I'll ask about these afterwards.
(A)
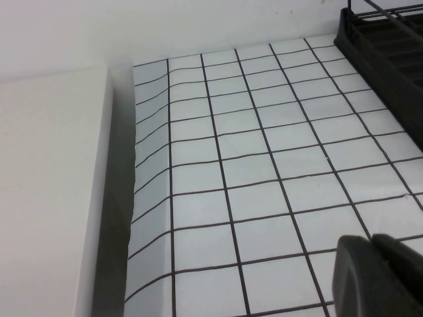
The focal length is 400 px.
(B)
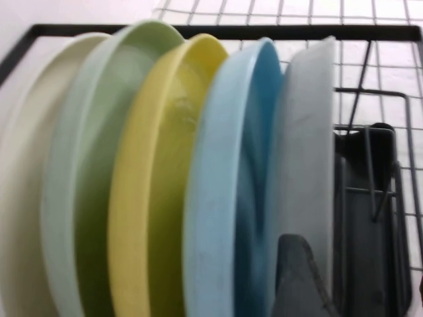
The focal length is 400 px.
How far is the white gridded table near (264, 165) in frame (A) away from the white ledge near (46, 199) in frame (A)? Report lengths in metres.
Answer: 0.206m
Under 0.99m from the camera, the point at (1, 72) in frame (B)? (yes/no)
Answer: yes
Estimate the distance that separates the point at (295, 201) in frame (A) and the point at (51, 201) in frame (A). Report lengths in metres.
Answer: 0.222m
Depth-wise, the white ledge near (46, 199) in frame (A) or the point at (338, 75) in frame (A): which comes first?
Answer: the white ledge near (46, 199) in frame (A)
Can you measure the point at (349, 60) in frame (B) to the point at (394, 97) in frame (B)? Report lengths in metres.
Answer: 0.097m
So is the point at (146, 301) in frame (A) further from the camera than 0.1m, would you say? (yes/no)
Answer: yes
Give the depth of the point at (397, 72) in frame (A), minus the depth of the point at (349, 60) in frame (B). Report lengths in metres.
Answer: -0.161m
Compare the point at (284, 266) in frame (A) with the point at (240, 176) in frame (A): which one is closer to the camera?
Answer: the point at (284, 266) in frame (A)
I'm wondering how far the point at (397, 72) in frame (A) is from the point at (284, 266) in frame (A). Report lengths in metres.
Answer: 0.242m
